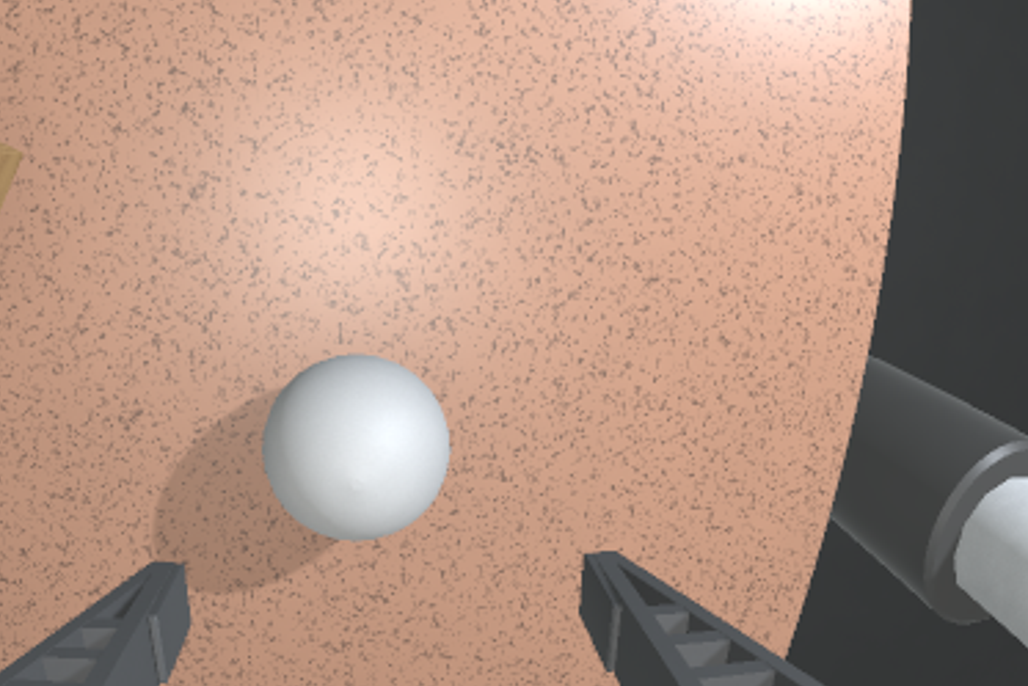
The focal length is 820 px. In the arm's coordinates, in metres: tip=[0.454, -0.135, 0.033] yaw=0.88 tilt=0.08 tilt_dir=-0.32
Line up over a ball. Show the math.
Ball: at (356, 447)
Where the gripper would land: (373, 450)
Error right in the picture ≈ -0.005 m
Error up in the picture ≈ 0.001 m
Picture right, in the arm's axes = (cos(yaw), sin(yaw)) = (cos(0.88), sin(0.88)) = (0.637, 0.771)
Picture up, in the arm's axes = (-sin(yaw), cos(yaw)) = (-0.771, 0.637)
Move = error right × picture right + error up × picture up = -0.005 × (0.637, 0.771) + 0.001 × (-0.771, 0.637) = (-0.004, -0.003) m
Goal = tip + move = (0.454, -0.135) + (-0.004, -0.003) = (0.450, -0.138) m
Length of the move = √((-0.004)² + (-0.003)²) = 0.005 m
Lined up to begin with (within 0.02 m)? 0.005 < 0.02, so yes
